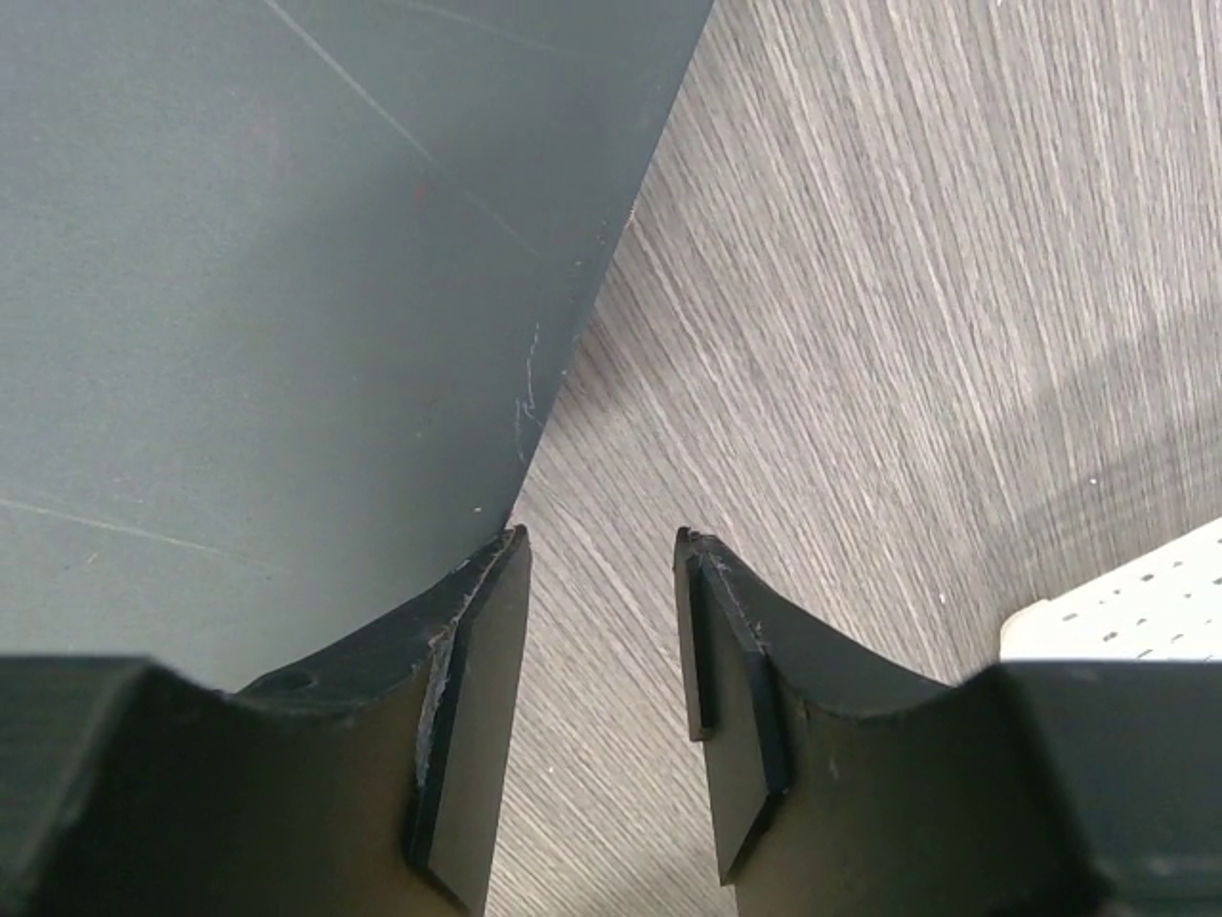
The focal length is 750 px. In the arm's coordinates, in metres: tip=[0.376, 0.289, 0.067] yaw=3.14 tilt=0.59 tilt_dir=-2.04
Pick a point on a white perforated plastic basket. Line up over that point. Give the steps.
White perforated plastic basket: at (1152, 610)
Spot straight below the gripper: (549, 464)
Error right in the image ≈ 0.228 m
Error up in the image ≈ -0.081 m
Image right, in the arm's axes = (cos(yaw), sin(yaw)) = (cos(3.14), sin(3.14)) = (-1.000, 0.002)
Image up, in the arm's axes = (-sin(yaw), cos(yaw)) = (-0.002, -1.000)
Move = error right × image right + error up × image up = 0.228 × (-1.000, 0.002) + (-0.081) × (-0.002, -1.000) = (-0.228, 0.081) m
Goal = tip + move = (0.376, 0.289) + (-0.228, 0.081) = (0.148, 0.370) m
Length of the move = √((-0.228)² + 0.081²) = 0.242 m
Lined up before moving (within 0.02 m)? 0.242 ≥ 0.02, so no
